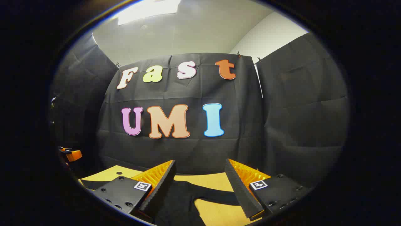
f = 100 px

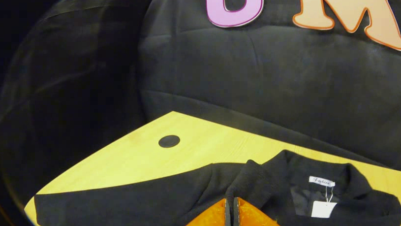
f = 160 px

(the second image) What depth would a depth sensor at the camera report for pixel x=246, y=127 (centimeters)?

57.5

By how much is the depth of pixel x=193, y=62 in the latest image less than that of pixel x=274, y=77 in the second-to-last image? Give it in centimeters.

12.2

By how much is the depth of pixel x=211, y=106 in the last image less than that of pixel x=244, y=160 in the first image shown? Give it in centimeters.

12.6

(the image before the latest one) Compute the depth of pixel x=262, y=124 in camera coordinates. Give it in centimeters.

85.2

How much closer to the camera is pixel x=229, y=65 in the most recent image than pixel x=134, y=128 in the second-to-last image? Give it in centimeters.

26.3

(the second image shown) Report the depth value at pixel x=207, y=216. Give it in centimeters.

9.0

